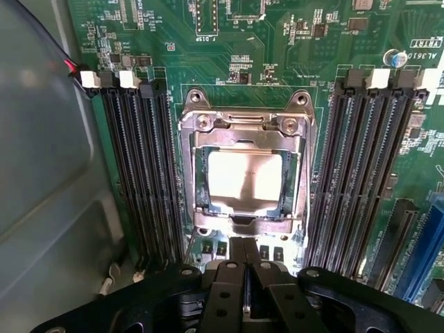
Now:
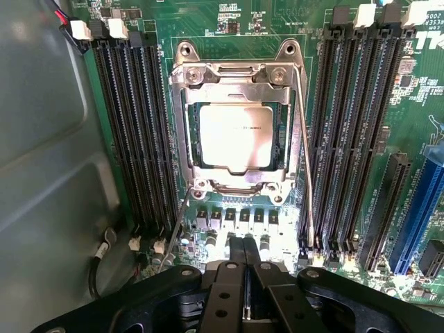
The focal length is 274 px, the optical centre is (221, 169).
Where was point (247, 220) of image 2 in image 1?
hidden
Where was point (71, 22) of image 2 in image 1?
[81, 72]
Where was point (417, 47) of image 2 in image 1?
[427, 103]
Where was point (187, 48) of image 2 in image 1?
[197, 95]
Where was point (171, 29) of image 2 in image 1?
[181, 76]
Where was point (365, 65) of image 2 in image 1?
[376, 118]
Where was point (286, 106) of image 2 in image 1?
[295, 154]
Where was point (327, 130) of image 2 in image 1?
[335, 176]
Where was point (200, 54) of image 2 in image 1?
[210, 101]
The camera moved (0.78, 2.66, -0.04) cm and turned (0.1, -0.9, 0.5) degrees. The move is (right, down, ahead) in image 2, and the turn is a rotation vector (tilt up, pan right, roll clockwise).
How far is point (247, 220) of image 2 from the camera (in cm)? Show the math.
Same point in image 1: hidden, so can't triangulate
Depth ~ 19.9 cm
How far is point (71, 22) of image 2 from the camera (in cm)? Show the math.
Same point in image 1: (81, 72)
Lens distortion: small
With the camera's turn undone = (81, 72) rotated by (-0.1, 0.9, -0.5) degrees = (86, 74)
Disparity in y = 74 - 22 = 52 px
Pixels from centre = 74 - 169 = -95 px
Depth = (focal length * move down - pixels from centre * move ahead) / disparity = (274 * 2.66 - (-95) * (-0.04)) / 52 = (728.84 - 3.8) / 52 = 725.04 / 52 = 13.9 cm
